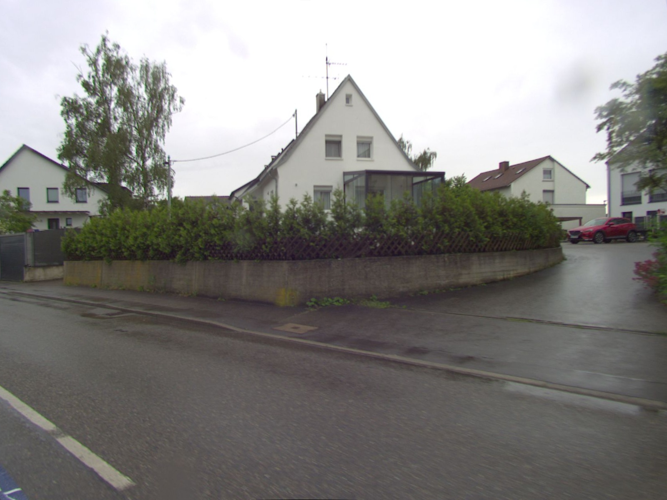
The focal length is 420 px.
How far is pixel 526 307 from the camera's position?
29.7 feet

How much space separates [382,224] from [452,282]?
2.46m

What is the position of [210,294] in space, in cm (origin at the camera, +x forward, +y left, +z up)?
(1126, 339, -120)

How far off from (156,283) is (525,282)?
11205 mm

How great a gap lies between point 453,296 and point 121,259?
1146cm

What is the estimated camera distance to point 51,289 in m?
17.8

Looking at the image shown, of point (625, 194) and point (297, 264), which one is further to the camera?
point (625, 194)

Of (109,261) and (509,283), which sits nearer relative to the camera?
(509,283)

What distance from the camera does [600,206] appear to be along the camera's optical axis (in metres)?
39.0

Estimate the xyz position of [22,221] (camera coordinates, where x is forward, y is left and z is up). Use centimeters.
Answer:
(2961, 2315, 206)

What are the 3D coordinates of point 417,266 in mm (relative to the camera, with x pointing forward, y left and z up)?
(10660, -2122, -404)

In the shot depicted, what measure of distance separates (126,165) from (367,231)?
20748mm

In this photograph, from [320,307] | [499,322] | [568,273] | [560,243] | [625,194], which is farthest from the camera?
[625,194]

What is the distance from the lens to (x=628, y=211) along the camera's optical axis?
107 ft

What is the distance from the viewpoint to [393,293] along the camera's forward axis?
33.8 ft

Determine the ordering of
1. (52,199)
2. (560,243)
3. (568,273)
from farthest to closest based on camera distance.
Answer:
(52,199) > (560,243) > (568,273)

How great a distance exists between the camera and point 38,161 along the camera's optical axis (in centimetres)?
3578

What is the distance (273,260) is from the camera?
1006cm

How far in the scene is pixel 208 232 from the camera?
11.7 metres

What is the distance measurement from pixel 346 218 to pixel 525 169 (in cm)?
4474

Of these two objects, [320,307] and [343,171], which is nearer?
[320,307]

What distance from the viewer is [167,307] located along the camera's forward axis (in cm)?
1069

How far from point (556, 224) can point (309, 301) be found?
11461 millimetres
